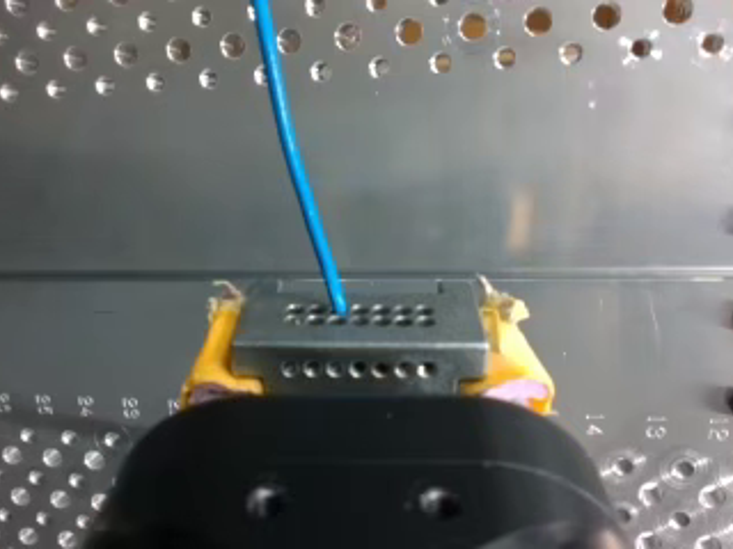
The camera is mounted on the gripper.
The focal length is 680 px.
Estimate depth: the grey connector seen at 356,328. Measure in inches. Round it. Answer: 5 in
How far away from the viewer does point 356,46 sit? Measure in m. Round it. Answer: 0.23 m
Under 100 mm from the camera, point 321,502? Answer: Yes
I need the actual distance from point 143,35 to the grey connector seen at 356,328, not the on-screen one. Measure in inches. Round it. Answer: 7 in
